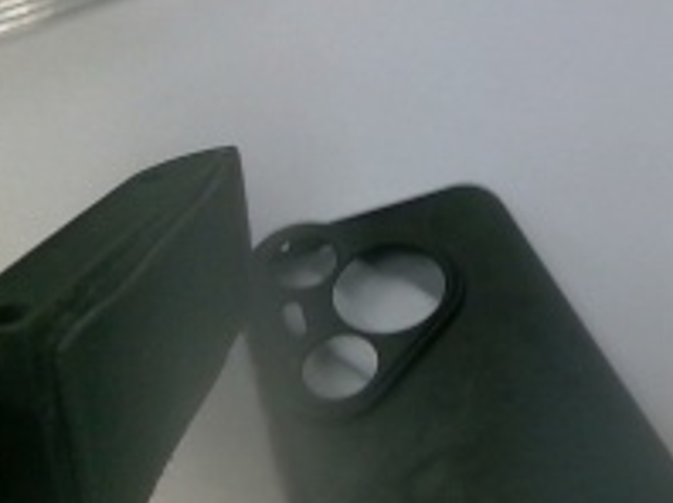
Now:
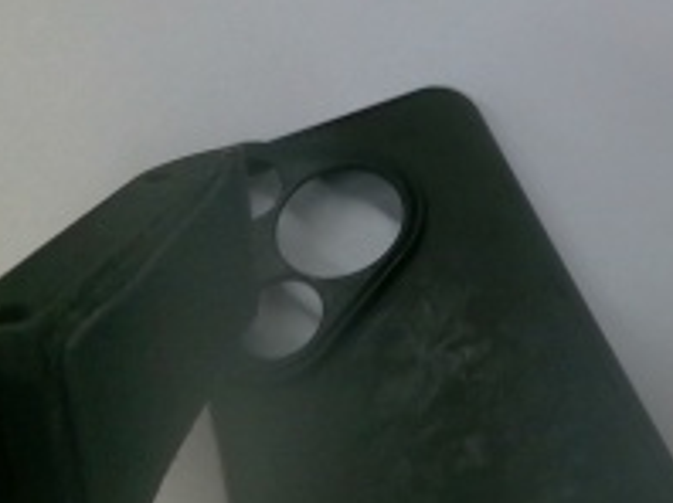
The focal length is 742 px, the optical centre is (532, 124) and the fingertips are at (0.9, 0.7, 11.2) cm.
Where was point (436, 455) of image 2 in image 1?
[483, 478]
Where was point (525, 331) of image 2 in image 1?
[556, 377]
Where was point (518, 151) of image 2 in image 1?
[538, 241]
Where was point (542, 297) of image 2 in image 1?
[568, 350]
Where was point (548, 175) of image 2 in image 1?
[566, 260]
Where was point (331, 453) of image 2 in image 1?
[389, 479]
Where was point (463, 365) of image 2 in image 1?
[504, 404]
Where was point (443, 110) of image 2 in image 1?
[474, 203]
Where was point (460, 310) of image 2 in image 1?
[497, 360]
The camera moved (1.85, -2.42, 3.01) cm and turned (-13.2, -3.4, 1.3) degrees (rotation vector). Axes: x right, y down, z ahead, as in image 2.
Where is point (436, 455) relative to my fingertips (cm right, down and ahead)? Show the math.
Match in image 1: (483, 478)
Lens distortion: small
Corrected for the turn = (483, 478) rotated by (13.2, 3.4, -1.3) degrees = (535, 286)
Parallax in y = 286 − 455 = -169 px
Pixels from centre = 286 − 124 = 162 px
Depth = (focal length × move down − pixels from centre × move ahead) ÷ parallax = (742 × (-2.42) − 162 × 3.01) ÷ (-169) = (-1795.64 − 487.62) ÷ (-169) = -2283.26 ÷ (-169) = 13.5 cm
Right of the camera = (x − centre x) × depth ÷ focal length = (436 − 532) × 13.5 ÷ 742 = -1.7 cm
Down from the camera = (y − centre y) × depth ÷ focal length = (455 − 124) × 13.5 ÷ 742 = 6.0 cm
From the fingertips = (right, down, depth) − fingertips = (-1.7, 6.0, 13.5) − (0.9, 0.7, 11.2) = (-2.6, 5.3, 2.3) cm
Would the fingertips close on that exact spot? no
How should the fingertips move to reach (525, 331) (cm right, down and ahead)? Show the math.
Match in image 1: (556, 377)
Lens distortion: small
Corrected for the turn = (556, 377) rotated by (13.2, 3.4, -1.3) degrees = (602, 197)
Parallax in y = 197 − 331 = -134 px
Pixels from centre = 197 − 124 = 73 px
Depth = (focal length × move down − pixels from centre × move ahead) ÷ parallax = (742 × (-2.42) − 73 × 3.01) ÷ (-134) = (-1795.64 − 219.73) ÷ (-134) = -2015.37 ÷ (-134) = 15.0 cm
Right of the camera = (x − centre x) × depth ÷ focal length = (525 − 532) × 15.0 ÷ 742 = -0.1 cm
Down from the camera = (y − centre y) × depth ÷ focal length = (331 − 124) × 15.0 ÷ 742 = 4.2 cm
From the fingertips = (right, down, depth) − fingertips = (-0.1, 4.2, 15.0) − (0.9, 0.7, 11.2) = (-1.0, 3.5, 3.8) cm
Would the fingertips close on that exact spot? no
